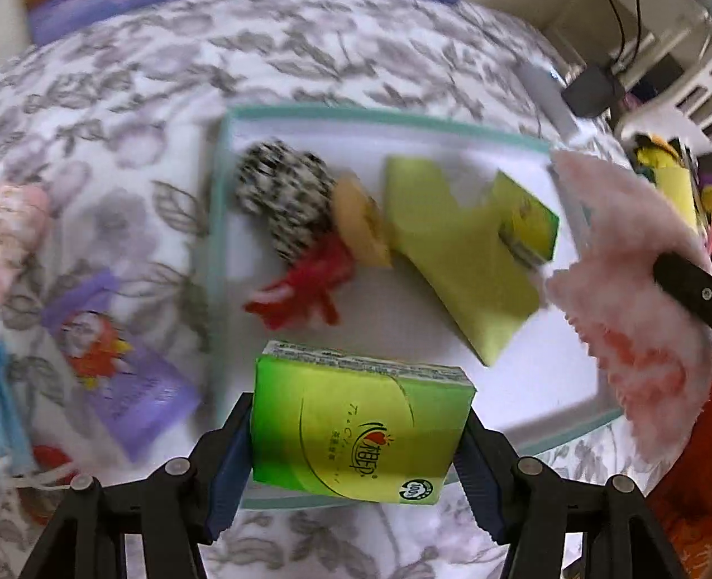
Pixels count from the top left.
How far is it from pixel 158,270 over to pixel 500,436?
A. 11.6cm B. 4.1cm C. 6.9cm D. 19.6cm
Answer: D. 19.6cm
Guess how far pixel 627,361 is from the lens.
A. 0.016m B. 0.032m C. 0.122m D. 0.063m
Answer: C. 0.122m
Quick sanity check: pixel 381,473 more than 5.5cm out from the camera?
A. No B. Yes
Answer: B. Yes
